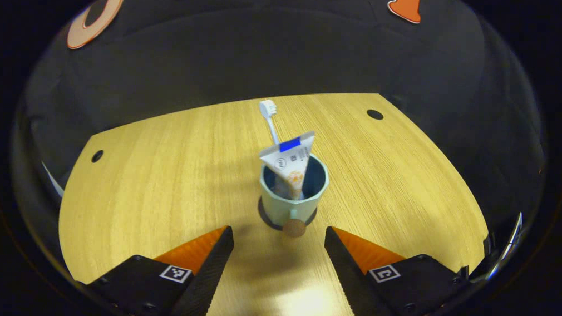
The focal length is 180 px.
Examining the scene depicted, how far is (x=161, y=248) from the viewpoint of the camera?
189 millimetres

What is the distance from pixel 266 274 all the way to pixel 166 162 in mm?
296

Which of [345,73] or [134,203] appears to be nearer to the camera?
[134,203]

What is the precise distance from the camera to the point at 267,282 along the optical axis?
0.566ft

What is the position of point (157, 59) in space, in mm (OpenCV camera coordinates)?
(-241, -219, 233)

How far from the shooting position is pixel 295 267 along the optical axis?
0.616 feet

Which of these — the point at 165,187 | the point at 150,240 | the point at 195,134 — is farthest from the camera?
the point at 195,134

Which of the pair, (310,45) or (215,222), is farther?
(310,45)

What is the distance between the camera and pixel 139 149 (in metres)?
0.330

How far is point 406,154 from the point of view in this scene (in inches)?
12.89

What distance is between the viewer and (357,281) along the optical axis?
0.069 meters

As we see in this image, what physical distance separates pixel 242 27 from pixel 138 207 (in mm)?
426

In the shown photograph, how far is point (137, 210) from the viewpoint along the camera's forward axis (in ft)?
0.742

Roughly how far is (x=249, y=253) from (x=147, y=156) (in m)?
0.319

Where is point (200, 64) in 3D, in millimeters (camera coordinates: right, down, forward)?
(-160, -212, 283)

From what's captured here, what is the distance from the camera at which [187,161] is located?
31.0cm

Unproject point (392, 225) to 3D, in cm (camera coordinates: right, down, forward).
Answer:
(17.5, 12.1, 22.0)

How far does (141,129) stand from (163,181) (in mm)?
241

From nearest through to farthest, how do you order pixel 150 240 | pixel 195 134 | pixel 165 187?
pixel 150 240 → pixel 165 187 → pixel 195 134

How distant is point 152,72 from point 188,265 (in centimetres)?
38.4

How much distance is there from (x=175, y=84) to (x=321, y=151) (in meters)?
0.343

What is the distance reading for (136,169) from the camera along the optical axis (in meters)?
0.290

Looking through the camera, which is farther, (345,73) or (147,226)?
(345,73)
